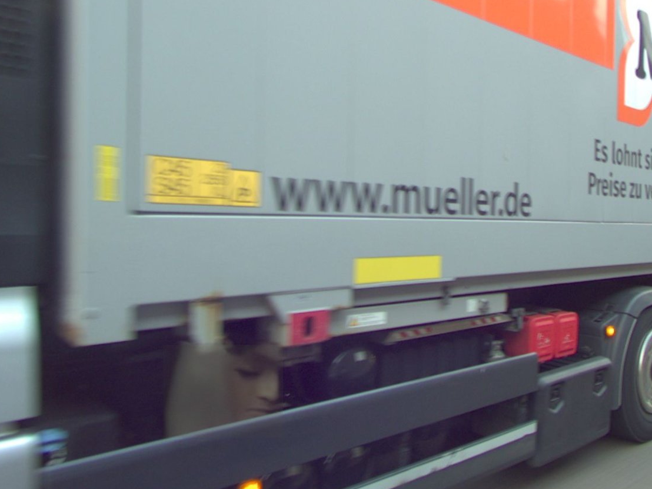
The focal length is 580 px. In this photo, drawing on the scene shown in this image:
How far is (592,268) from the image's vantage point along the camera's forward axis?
352 cm

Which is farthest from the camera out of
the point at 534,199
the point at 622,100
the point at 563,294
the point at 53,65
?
the point at 563,294

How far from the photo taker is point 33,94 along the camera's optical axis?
5.29 ft

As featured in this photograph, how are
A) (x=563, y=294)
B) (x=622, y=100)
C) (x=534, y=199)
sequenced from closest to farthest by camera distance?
(x=534, y=199)
(x=622, y=100)
(x=563, y=294)

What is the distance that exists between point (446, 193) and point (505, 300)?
6.78ft

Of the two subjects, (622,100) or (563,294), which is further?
(563,294)

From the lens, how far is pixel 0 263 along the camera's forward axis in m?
1.63

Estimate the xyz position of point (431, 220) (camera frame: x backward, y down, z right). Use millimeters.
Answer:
(-2557, -101, 465)

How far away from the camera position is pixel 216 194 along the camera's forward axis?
1.84m

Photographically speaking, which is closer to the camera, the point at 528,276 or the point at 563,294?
the point at 528,276

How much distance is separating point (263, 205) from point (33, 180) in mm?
704

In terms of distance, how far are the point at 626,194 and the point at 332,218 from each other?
241cm

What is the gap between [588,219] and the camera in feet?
11.0

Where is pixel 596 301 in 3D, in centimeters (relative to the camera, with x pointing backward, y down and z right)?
(-400, 38, 189)

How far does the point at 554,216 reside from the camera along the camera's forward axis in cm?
314

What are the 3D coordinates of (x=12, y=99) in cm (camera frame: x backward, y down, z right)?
(-160, -38, -84)

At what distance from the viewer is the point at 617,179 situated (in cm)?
348

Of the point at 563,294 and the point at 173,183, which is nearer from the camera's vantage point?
the point at 173,183

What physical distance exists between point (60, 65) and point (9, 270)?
57 cm

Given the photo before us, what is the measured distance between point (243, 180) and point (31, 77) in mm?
643

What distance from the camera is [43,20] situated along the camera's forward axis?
1626 mm

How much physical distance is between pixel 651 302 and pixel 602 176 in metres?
1.17

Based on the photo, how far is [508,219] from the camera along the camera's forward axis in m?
2.88
